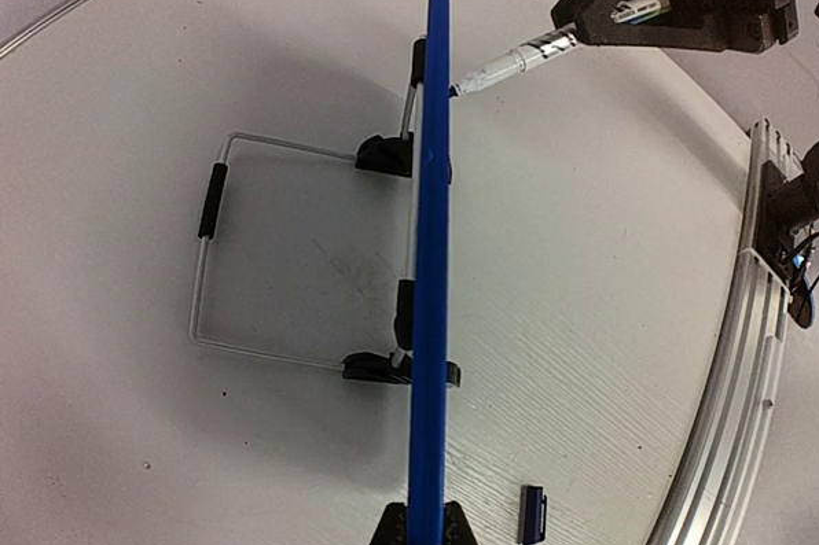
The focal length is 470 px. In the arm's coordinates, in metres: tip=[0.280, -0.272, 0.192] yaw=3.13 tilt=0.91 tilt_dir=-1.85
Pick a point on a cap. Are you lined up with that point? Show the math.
Cap: at (535, 515)
Where the gripper would land if it went straight down: (329, 488)
Error right in the picture ≈ 0.136 m
Error up in the picture ≈ -0.020 m
Picture right, in the arm's axes = (cos(yaw), sin(yaw)) = (cos(3.13), sin(3.13)) = (-1.000, 0.012)
Picture up, in the arm's axes = (-sin(yaw), cos(yaw)) = (-0.012, -1.000)
Move = error right · picture right + error up · picture up = 0.136 · (-1.000, 0.012) + (-0.020) · (-0.012, -1.000) = (-0.136, 0.022) m
Goal = tip + move = (0.280, -0.272) + (-0.136, 0.022) = (0.144, -0.250) m
Length of the move = √((-0.136)² + 0.022²) = 0.138 m
Lined up (within 0.02 m)? 0.138 ≥ 0.02, so no
